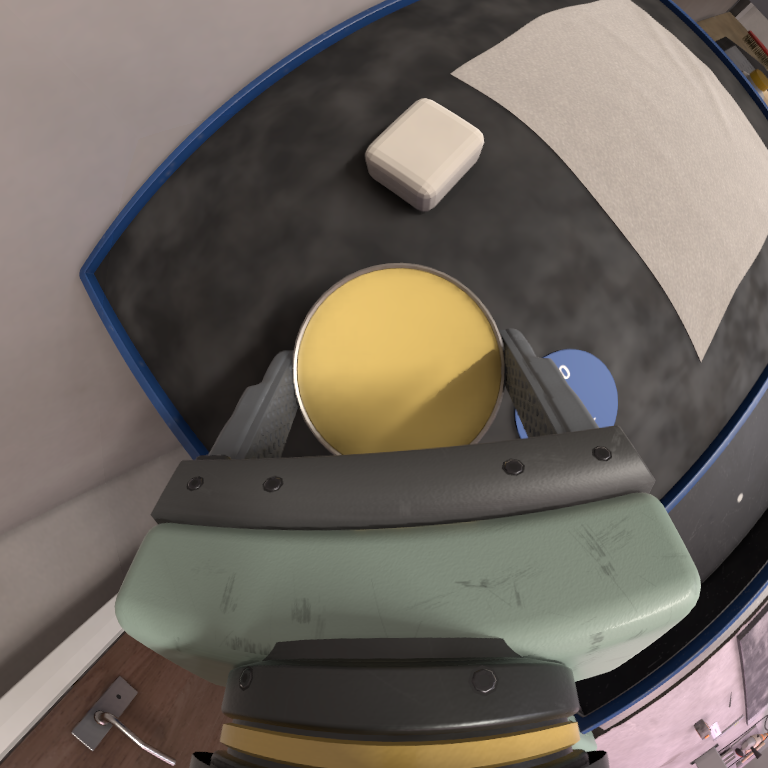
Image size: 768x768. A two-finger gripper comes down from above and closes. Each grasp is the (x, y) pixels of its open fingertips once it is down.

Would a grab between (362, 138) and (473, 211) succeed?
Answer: Yes

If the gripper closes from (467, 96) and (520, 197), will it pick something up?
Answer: No

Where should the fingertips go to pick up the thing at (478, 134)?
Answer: [[354, 178], [488, 147]]

